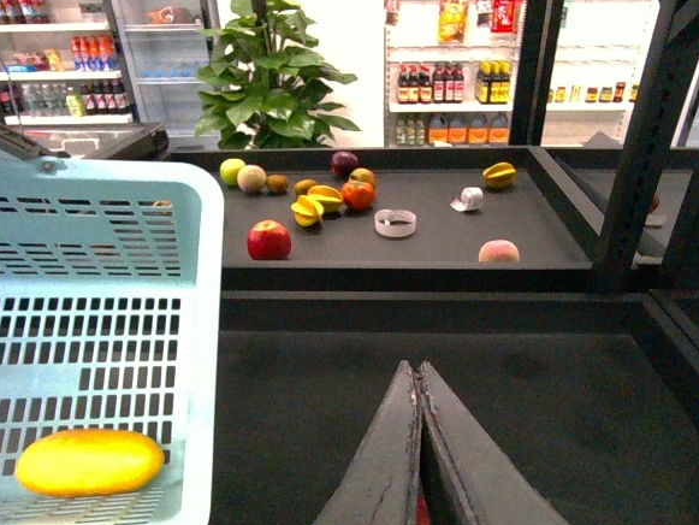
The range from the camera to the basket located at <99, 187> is 380mm.
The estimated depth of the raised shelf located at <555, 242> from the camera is 1045mm.
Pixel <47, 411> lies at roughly 493mm from the camera.
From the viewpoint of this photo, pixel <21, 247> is 453mm away.
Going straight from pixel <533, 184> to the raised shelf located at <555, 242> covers 344mm.
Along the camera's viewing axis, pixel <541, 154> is 1375mm out.
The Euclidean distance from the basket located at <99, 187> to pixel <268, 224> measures 655mm.
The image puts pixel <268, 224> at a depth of 1034mm.
